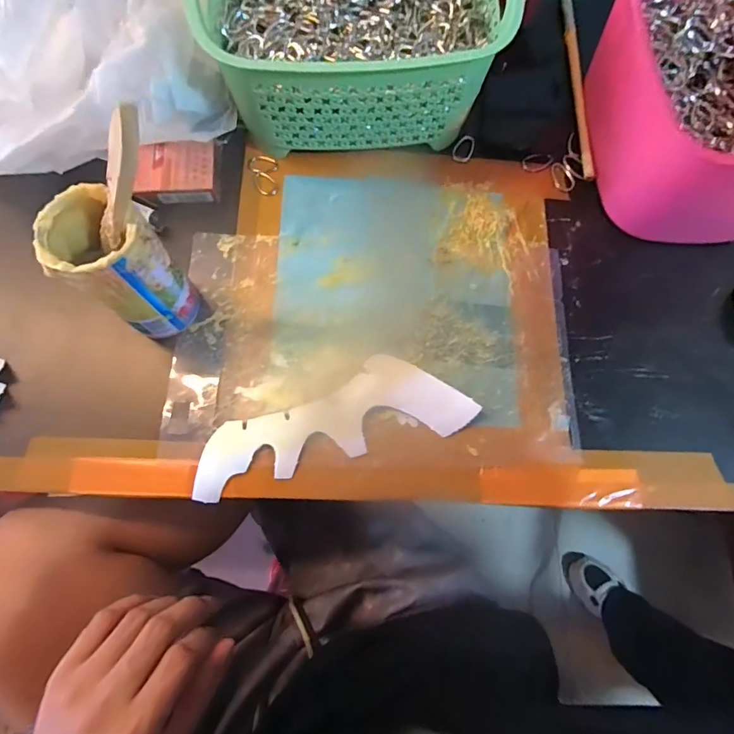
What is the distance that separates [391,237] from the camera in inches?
16.86

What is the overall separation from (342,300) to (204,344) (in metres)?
0.131

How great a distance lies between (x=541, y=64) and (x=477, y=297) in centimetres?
37.8

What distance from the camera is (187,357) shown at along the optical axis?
0.397 meters

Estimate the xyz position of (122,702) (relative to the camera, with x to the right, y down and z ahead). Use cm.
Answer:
(-13.8, 18.9, 25.0)

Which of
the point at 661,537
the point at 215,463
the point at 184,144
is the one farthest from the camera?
the point at 661,537

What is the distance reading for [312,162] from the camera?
45.7 cm

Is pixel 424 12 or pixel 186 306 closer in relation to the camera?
pixel 186 306

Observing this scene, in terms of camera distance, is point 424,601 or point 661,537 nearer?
point 424,601

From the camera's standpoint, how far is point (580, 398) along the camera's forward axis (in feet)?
1.284

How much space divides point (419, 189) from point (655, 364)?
0.909 feet

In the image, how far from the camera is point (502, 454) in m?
0.375

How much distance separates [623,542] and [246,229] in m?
1.111

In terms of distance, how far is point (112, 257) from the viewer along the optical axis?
28.7 cm

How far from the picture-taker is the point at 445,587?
46.8cm

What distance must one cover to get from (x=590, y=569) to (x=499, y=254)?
0.922m

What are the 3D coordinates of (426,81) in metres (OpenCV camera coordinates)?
(0.049, -0.239, 0.370)

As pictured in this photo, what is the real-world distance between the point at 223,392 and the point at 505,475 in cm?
25.0

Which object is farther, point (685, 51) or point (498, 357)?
point (685, 51)

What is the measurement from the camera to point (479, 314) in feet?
1.346

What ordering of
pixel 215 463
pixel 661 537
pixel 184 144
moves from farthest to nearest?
pixel 661 537 → pixel 184 144 → pixel 215 463

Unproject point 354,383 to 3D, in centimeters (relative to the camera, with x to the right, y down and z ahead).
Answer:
(-1.1, 1.5, 38.5)

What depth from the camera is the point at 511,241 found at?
0.435m
